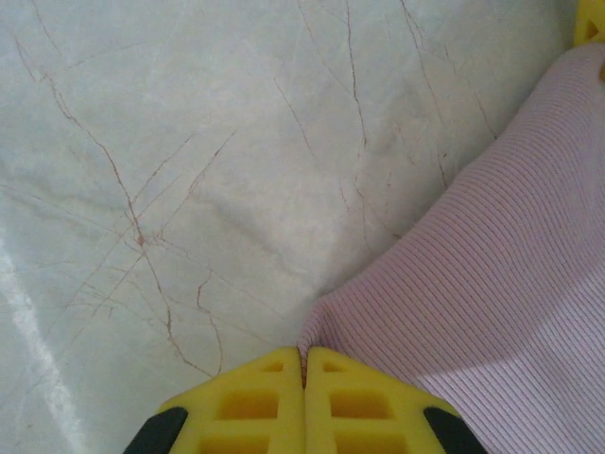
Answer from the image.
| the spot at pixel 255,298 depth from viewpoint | 10 cm. |
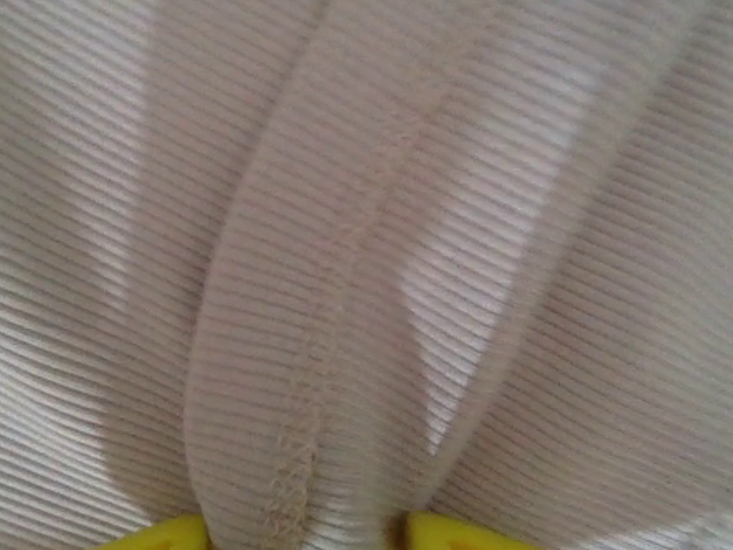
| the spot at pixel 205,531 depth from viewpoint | 8 cm. |
